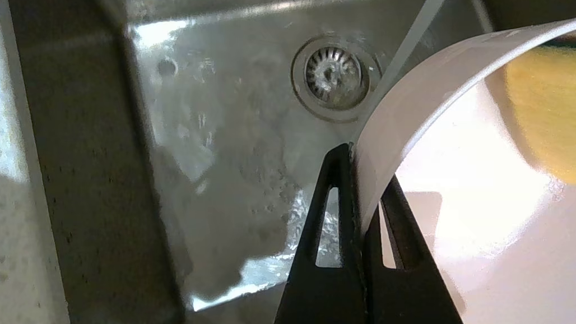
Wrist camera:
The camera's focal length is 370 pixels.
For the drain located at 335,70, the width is 10 centimeters.
